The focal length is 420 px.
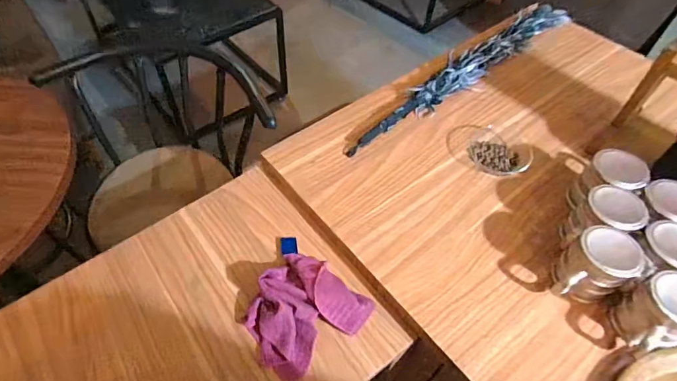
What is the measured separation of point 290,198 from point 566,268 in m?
0.421

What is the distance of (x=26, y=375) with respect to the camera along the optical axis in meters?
0.531

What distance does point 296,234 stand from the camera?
2.249ft

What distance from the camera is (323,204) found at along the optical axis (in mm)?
687

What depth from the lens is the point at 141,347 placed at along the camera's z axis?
1.862 feet

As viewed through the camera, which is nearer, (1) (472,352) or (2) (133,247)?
(1) (472,352)

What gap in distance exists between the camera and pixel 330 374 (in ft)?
1.854

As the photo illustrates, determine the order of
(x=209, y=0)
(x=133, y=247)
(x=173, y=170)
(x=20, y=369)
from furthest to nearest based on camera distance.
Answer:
(x=209, y=0), (x=173, y=170), (x=133, y=247), (x=20, y=369)

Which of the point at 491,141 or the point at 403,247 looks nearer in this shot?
the point at 403,247

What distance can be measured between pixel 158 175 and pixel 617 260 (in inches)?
36.24

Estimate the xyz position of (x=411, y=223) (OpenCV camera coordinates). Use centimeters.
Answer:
(11.2, 5.3, 67.9)

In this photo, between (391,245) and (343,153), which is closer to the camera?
(391,245)

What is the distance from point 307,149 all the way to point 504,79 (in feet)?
1.561

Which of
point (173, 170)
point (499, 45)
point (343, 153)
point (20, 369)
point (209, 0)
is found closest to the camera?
point (20, 369)

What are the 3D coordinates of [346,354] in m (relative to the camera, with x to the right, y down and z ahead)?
(0.009, 0.224, 0.581)

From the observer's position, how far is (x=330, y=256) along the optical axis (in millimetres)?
662

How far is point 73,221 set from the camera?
0.912 meters

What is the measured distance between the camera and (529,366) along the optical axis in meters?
0.560

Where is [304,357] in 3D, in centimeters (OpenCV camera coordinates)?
(-4.8, 22.6, 56.8)

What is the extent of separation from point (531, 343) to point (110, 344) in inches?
22.49

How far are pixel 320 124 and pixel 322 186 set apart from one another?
0.155m

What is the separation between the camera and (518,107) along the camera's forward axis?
0.836 meters

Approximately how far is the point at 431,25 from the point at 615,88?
1.835 m
